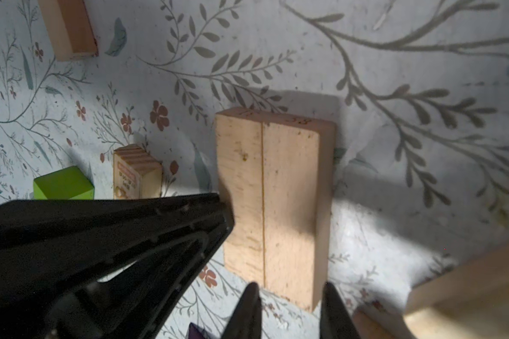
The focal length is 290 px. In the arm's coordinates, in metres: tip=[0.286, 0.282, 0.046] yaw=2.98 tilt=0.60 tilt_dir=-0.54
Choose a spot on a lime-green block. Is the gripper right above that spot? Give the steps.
Lime-green block: at (66, 183)
Where the gripper would land: (317, 259)
Error right in the image ≈ -0.217 m
Error up in the image ≈ -0.020 m, ignoring height (the point only appears above the landing spot because of the viewpoint)
Image right, in the arm's axes = (cos(yaw), sin(yaw)) = (cos(2.98), sin(2.98)) = (-0.987, 0.161)
Image up, in the arm's axes = (-sin(yaw), cos(yaw)) = (-0.161, -0.987)
Move = error right × image right + error up × image up = -0.217 × (-0.987, 0.161) + (-0.020) × (-0.161, -0.987) = (0.217, -0.015) m
Goal = tip + move = (0.286, 0.282) + (0.217, -0.015) = (0.503, 0.267) m
Distance to move = √(0.217² + (-0.015)²) = 0.218 m
Lined up (within 0.02 m)? 0.218 ≥ 0.02, so no
